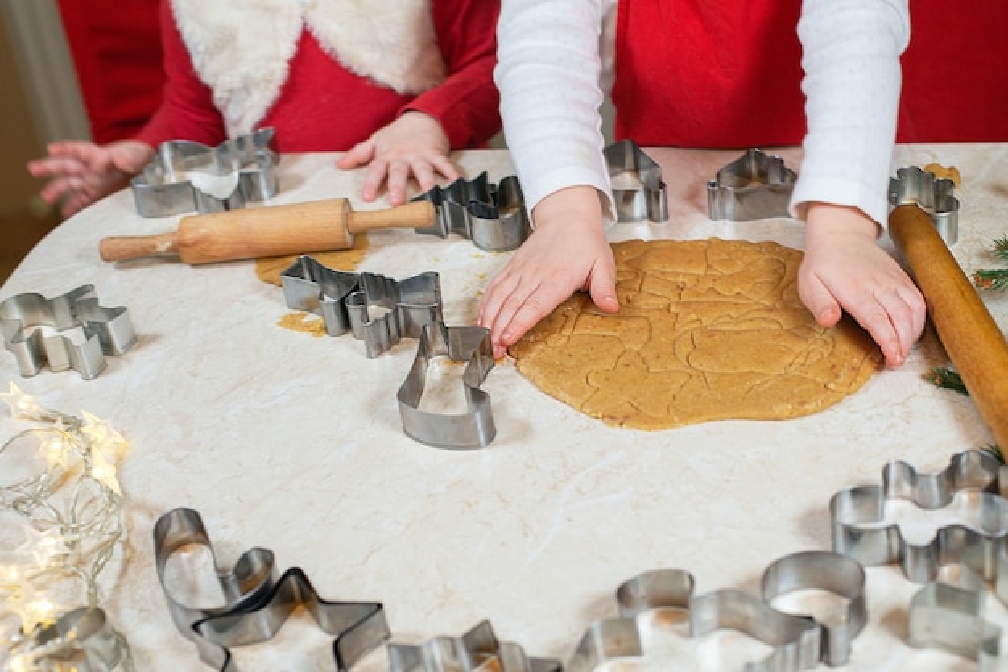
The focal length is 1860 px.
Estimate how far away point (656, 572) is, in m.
0.91
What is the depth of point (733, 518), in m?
0.95
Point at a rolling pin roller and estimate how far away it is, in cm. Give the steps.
Location: (268, 231)
Edge pixels: (100, 250), (432, 211)
Size in the image = √((432 - 100)² + (250 - 211)²) = 334 px
Physical size ≈ 22.0 cm
Depth = focal length × physical size / size in the image = 1860 × 22.0 / 334 = 122.5 cm
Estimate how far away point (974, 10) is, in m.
1.42
